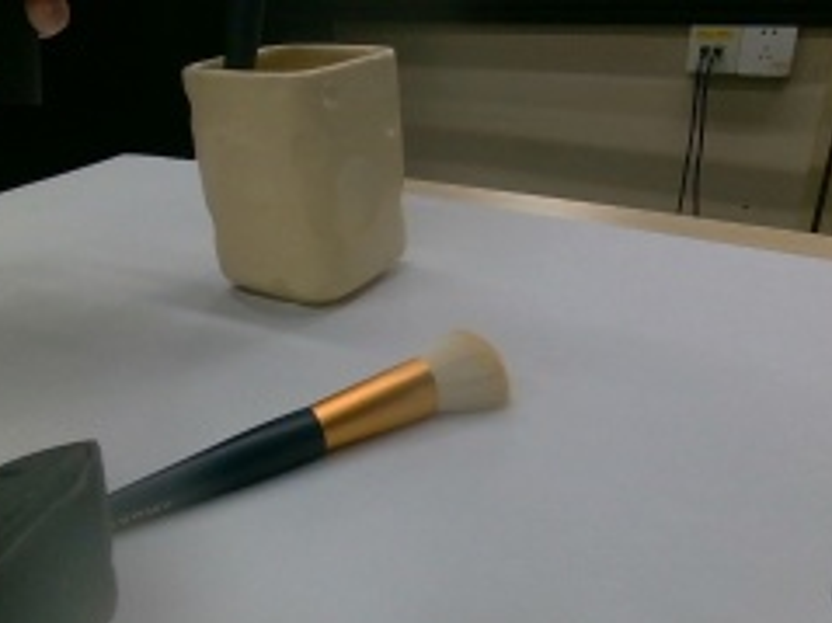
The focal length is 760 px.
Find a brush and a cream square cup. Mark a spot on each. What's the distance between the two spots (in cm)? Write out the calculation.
Brush: at (447, 381), depth ≈ 27.6 cm
Cream square cup: at (297, 120), depth ≈ 31.9 cm
Gap across the image ≈ 12.8 cm
Depth gap = 31.9 − 27.6 = 4.3 cm
Straight-line distance = √(gap across the image² + depth gap²) = √(12.8² + 4.3²) = 13.5 cm
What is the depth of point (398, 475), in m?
0.256
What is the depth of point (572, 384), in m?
0.299
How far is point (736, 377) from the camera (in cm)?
29.4
